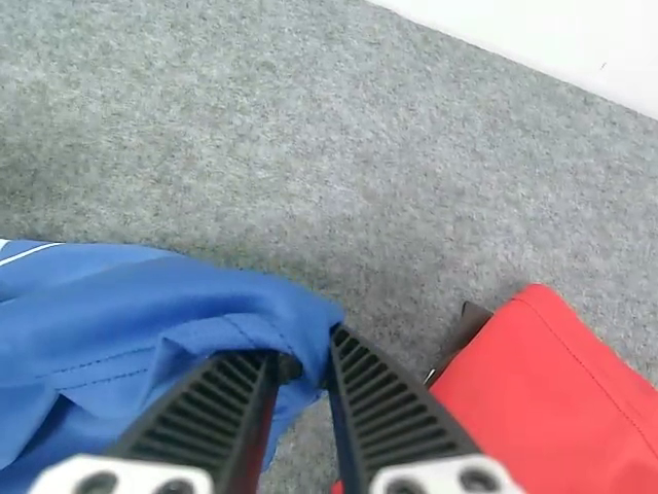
The z-distance from the camera to the surface at (x=218, y=340) is 0.114 m.
With the surface at (x=42, y=165) set to zero depth, the surface at (x=443, y=65) sits at 0.111 m.
Of the surface at (x=424, y=372) and the surface at (x=610, y=90), the one sitting further away is the surface at (x=610, y=90).
The straight-line distance between the surface at (x=545, y=62) and the surface at (x=443, y=65) is 0.102 m.
The depth of the surface at (x=571, y=80) is 0.419 m.
The surface at (x=545, y=62) is at a depth of 0.408 m.
